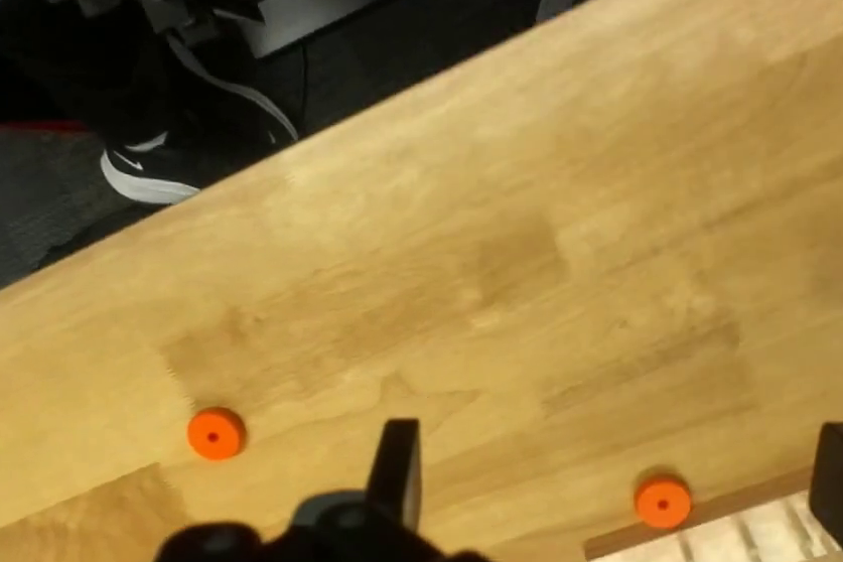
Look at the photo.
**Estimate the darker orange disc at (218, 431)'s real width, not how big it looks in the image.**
~3.9 centimeters

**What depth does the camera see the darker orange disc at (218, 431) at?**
~49.8 centimeters

